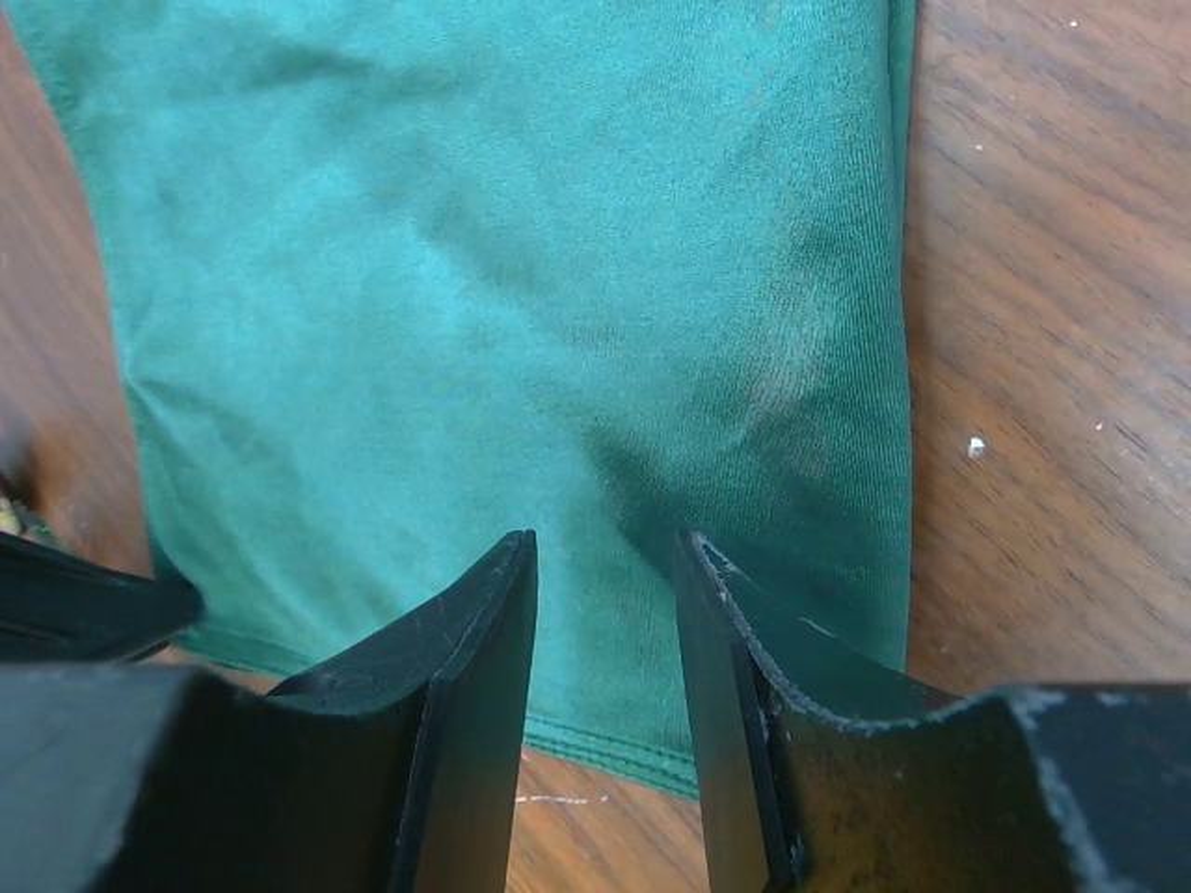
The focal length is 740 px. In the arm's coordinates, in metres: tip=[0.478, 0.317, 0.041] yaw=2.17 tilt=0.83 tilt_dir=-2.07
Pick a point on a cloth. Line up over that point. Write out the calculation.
Cloth: pixel (469, 270)
Where the gripper would land: (643, 525)
Gap right in the image ≈ -0.045 m
Gap up in the image ≈ 0.058 m
Image right, in the arm's axes = (cos(yaw), sin(yaw)) = (cos(2.17), sin(2.17)) = (-0.564, 0.826)
Image up, in the arm's axes = (-sin(yaw), cos(yaw)) = (-0.826, -0.564)
Move = gap right · image right + gap up · image up = -0.045 · (-0.564, 0.826) + 0.058 · (-0.826, -0.564) = (-0.023, -0.070) m
Goal = tip + move = (0.478, 0.317) + (-0.023, -0.070) = (0.455, 0.247) m
Length of the move = √((-0.023)² + (-0.070)²) = 0.074 m
Lined up before moving (within 0.02 m)? 0.074 ≥ 0.02, so no
